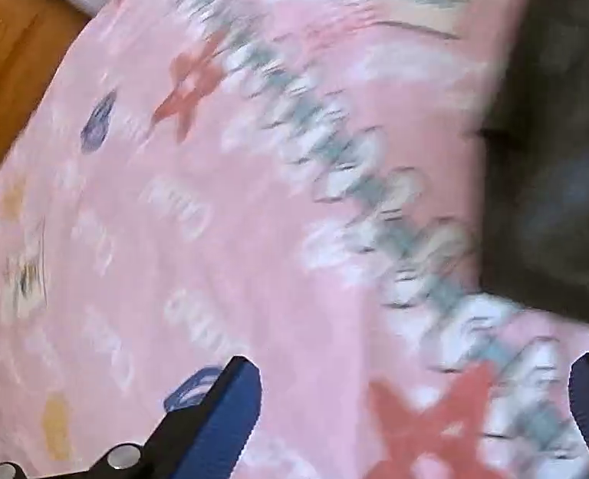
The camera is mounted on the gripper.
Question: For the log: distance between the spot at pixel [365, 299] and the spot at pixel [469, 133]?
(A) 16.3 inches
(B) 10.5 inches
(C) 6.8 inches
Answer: C

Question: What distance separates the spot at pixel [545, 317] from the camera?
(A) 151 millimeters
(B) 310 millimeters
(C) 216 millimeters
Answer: B

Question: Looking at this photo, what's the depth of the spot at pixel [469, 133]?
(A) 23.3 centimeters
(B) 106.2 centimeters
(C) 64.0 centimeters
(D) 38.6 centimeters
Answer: D

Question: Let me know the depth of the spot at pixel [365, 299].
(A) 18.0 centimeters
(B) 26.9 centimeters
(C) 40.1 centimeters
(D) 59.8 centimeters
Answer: C

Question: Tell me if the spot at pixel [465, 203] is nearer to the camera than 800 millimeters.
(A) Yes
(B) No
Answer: A

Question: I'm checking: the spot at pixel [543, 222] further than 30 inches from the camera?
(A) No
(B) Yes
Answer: A

